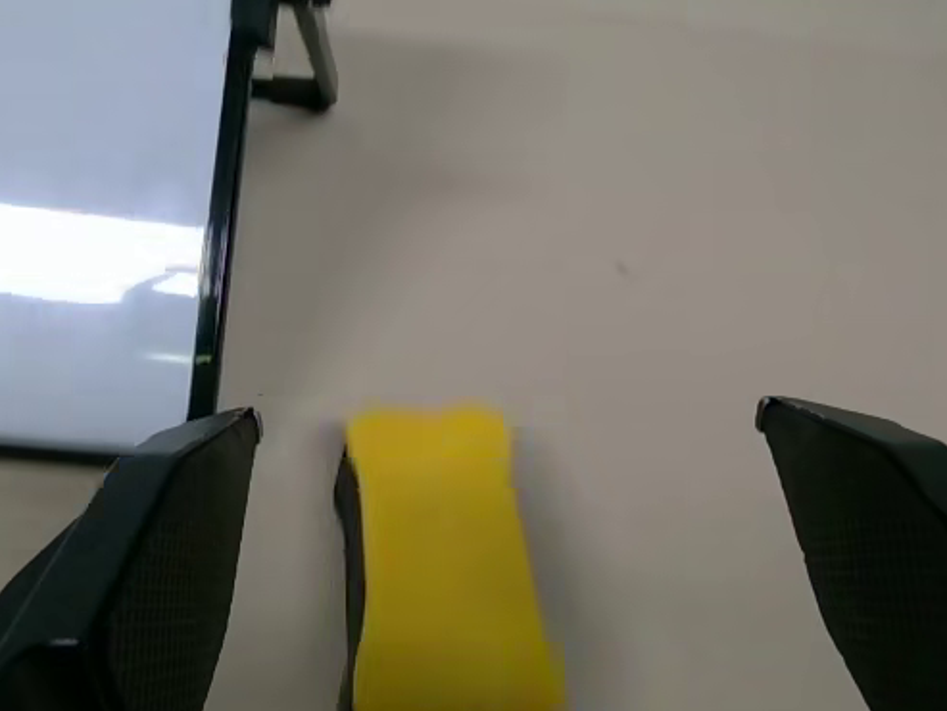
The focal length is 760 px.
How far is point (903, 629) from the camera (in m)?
0.073
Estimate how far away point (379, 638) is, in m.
0.141
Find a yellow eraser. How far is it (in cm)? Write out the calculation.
Location: (442, 577)
Edge pixels: (347, 590), (533, 581)
Span in pixels = sqrt((533 - 347)**2 + (590 - 581)**2) = 186 px
Actual span ~ 3.7 cm
Distance = focal length * actual span / span in pixels = 760 * 3.7 / 186 = 15.1 cm
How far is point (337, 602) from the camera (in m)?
0.151
